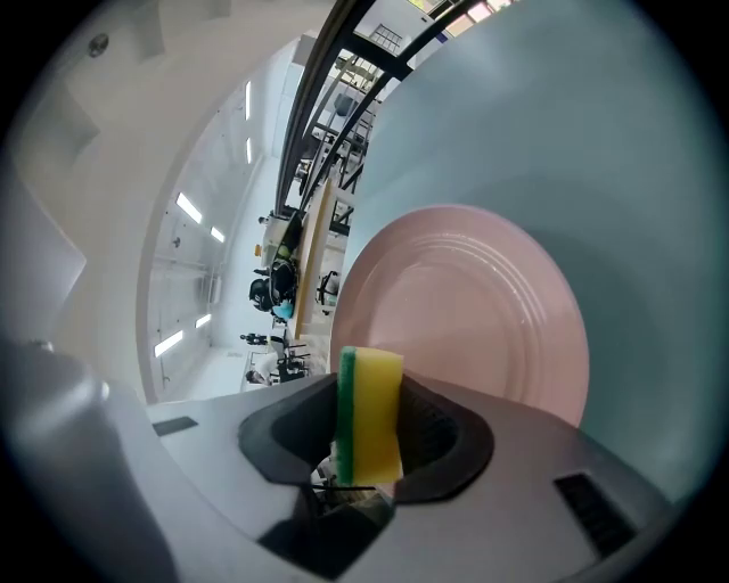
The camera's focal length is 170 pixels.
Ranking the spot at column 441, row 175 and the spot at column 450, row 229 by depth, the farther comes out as the spot at column 441, row 175.
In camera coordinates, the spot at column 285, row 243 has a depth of 108 cm.
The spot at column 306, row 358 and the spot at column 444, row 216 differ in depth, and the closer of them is the spot at column 444, row 216.
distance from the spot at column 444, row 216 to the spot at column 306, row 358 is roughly 402 cm
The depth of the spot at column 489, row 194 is 11 cm.
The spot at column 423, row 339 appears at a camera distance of 15 cm.
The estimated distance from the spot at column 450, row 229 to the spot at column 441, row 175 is 9 cm.
